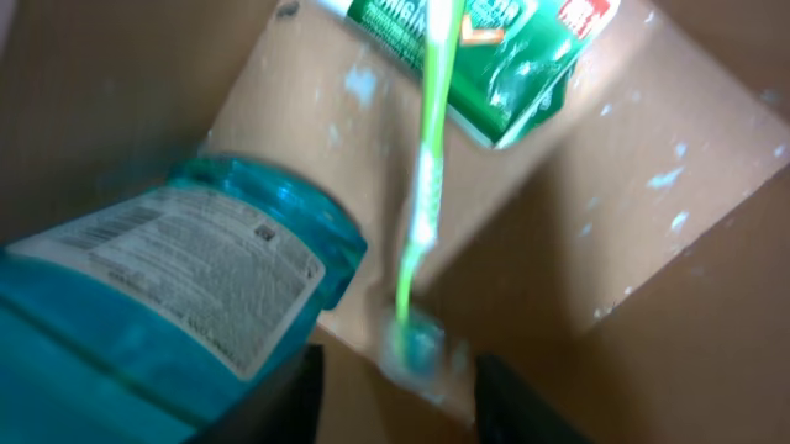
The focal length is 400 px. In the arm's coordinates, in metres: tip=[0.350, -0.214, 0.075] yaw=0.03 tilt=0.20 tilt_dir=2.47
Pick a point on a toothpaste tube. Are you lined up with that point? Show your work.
Toothpaste tube: pixel (525, 36)
Spot straight below the gripper: (423, 243)
Offset right in the picture ≈ 0.030 m
Offset up in the picture ≈ 0.076 m
Picture right, in the arm's axes = (cos(yaw), sin(yaw)) = (cos(0.03), sin(0.03)) = (1.000, 0.030)
Picture up, in the arm's axes = (-sin(yaw), cos(yaw)) = (-0.030, 1.000)
Move = offset right × picture right + offset up × picture up = 0.030 × (1.000, 0.030) + 0.076 × (-0.030, 1.000) = (0.028, 0.077) m
Goal = tip + move = (0.350, -0.214) + (0.028, 0.077) = (0.378, -0.137) m
Distance to move = √(0.028² + 0.077²) = 0.082 m
Lined up (within 0.02 m)? 0.082 ≥ 0.02, so no
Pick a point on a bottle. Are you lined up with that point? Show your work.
Bottle: pixel (166, 295)
Spot straight below the gripper: (423, 243)
Offset right in the picture ≈ -0.048 m
Offset up in the picture ≈ 0.018 m (as if seen from straight overhead; perspective puts the point's pixel below the landing spot)
Picture right, in the arm's axes = (cos(yaw), sin(yaw)) = (cos(0.03), sin(0.03)) = (1.000, 0.030)
Picture up, in the arm's axes = (-sin(yaw), cos(yaw)) = (-0.030, 1.000)
Move = offset right × picture right + offset up × picture up = -0.048 × (1.000, 0.030) + 0.018 × (-0.030, 1.000) = (-0.049, 0.017) m
Goal = tip + move = (0.350, -0.214) + (-0.049, 0.017) = (0.301, -0.197) m
Distance to move = √((-0.049)² + 0.017²) = 0.052 m
Lined up (within 0.02 m)? 0.052 ≥ 0.02, so no
